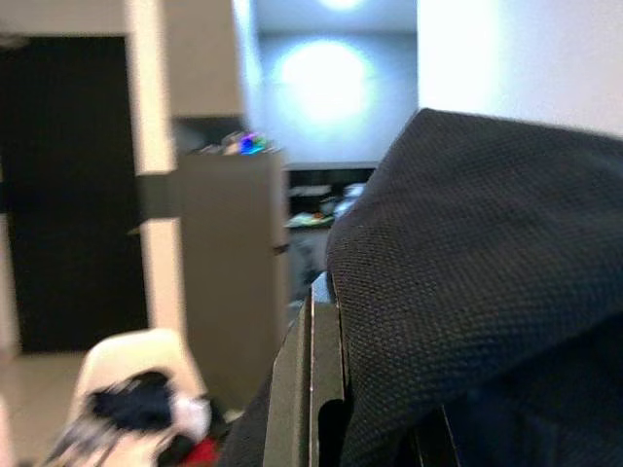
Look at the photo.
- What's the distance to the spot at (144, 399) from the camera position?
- approx. 100.2 cm
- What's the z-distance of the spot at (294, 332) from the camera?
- approx. 8.1 cm
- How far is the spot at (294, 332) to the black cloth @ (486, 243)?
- approx. 4.1 cm
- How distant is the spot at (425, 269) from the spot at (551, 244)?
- approx. 2.1 cm
